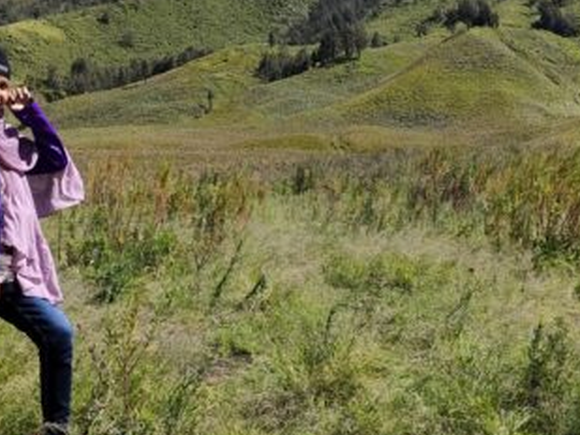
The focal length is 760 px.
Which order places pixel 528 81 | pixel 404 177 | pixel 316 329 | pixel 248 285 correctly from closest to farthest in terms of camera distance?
1. pixel 316 329
2. pixel 248 285
3. pixel 404 177
4. pixel 528 81

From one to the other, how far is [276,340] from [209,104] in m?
61.4

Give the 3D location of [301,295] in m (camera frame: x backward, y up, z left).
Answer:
(-6.06, -0.61, -0.09)

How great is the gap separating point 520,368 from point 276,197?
8049 millimetres

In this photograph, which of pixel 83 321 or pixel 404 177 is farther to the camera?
pixel 404 177

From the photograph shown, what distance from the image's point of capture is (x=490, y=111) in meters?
49.8

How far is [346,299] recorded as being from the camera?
600 cm

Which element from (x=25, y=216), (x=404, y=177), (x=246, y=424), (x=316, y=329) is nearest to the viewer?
(x=25, y=216)

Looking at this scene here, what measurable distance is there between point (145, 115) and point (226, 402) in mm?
62713

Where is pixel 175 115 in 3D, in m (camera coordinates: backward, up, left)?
(-64.00, 8.60, 9.54)

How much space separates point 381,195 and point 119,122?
2147 inches

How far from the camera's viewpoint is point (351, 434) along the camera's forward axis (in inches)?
149

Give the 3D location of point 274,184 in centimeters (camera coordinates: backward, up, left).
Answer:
(-1467, 64, 28)

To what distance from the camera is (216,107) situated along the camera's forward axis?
209ft

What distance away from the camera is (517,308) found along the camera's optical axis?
5998 mm

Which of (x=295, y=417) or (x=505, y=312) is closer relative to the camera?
(x=295, y=417)

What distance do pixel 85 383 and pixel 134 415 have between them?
62 cm

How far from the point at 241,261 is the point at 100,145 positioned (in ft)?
97.9

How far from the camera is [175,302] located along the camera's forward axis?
594cm

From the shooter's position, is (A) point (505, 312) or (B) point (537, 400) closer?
(B) point (537, 400)

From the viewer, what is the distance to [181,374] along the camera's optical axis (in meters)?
4.39

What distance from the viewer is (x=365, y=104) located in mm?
53339

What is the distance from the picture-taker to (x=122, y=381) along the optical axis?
3.58 meters
